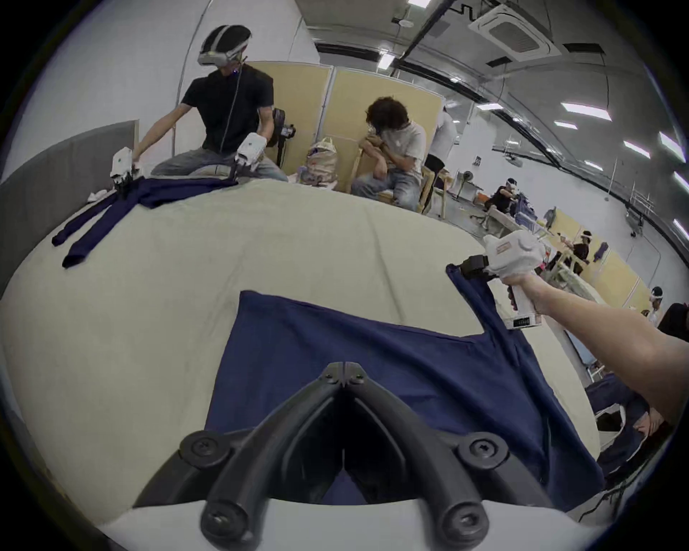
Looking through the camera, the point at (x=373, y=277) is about 39.8 cm away.
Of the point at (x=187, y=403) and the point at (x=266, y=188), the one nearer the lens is the point at (x=187, y=403).
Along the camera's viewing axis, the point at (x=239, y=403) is 16.2 cm out.
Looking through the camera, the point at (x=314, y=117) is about 141.9 cm away.
